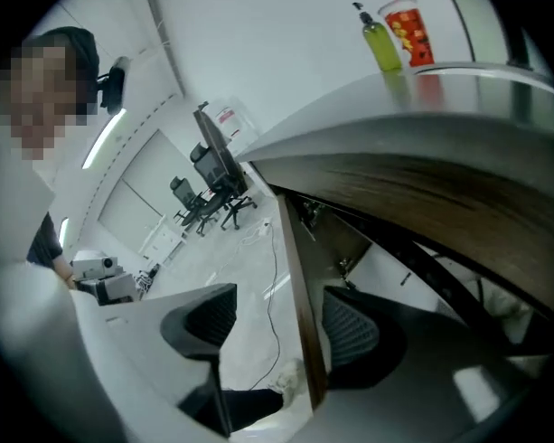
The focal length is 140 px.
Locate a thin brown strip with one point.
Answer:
[301, 305]

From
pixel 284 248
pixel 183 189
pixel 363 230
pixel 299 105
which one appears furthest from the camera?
pixel 183 189

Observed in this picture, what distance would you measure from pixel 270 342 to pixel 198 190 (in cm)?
365.7

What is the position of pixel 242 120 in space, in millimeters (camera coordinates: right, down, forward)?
(-358, -1022, 1178)

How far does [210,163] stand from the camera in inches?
63.57

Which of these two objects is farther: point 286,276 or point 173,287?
point 173,287

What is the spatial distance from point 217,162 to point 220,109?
0.664 meters

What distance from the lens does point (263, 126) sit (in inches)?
43.08

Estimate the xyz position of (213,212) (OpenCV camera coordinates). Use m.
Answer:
(-0.756, -0.112, 1.546)

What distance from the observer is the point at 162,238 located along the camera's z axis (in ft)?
8.542

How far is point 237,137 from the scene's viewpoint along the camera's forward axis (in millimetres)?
1220

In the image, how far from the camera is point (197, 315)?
0.053 meters

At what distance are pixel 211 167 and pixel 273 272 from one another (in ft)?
5.013

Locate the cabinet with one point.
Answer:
(442, 205)

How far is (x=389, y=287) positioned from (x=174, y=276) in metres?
2.708

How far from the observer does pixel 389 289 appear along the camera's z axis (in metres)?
0.375

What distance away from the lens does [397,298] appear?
340mm

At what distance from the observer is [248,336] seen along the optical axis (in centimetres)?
70.9

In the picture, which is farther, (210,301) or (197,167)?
(197,167)
